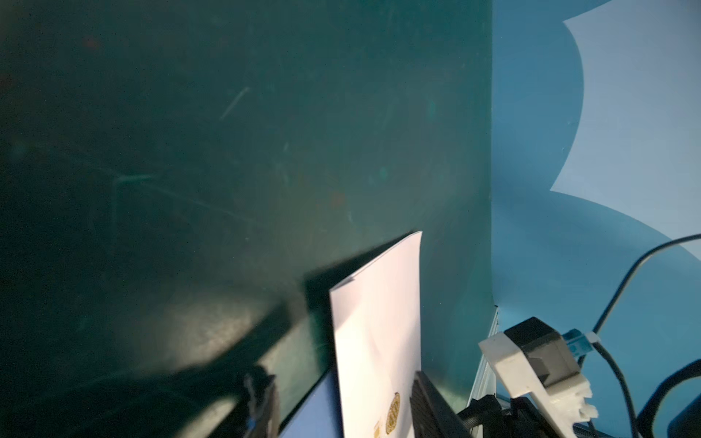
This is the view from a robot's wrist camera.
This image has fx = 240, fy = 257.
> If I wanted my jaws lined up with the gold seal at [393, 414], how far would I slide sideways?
Right: 3.4 cm.
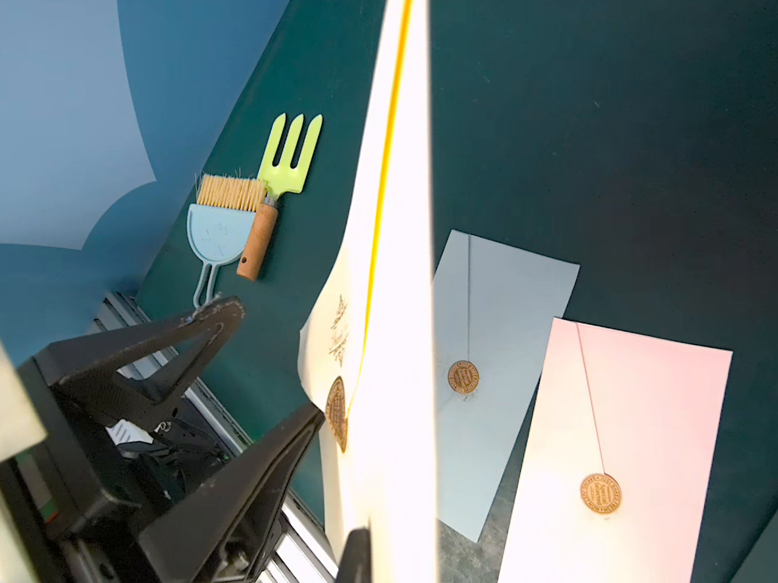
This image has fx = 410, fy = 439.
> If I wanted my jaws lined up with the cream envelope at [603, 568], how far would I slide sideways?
Right: 16.9 cm.
